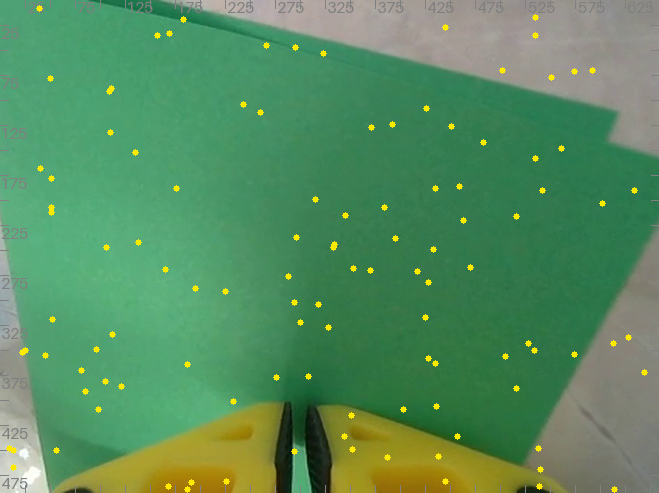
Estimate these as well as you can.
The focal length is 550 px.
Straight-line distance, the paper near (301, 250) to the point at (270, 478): 3.0 cm.
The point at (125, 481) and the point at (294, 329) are 3.2 cm apart.
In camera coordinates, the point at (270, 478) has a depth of 6.7 cm.
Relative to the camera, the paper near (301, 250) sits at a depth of 7.8 cm.
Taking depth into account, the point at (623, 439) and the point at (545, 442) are 0.9 cm apart.
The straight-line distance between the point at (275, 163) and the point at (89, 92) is 3.4 cm.
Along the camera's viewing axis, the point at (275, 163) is 7.4 cm out.
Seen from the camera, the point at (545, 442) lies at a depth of 7.4 cm.
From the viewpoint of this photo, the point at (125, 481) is 6.5 cm away.
